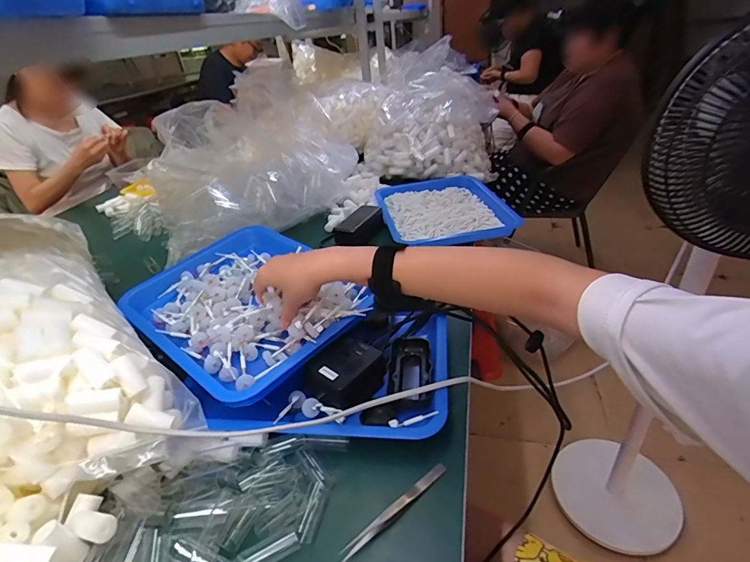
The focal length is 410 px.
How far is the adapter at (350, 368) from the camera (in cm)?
50.6
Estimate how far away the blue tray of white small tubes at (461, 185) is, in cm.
94.9
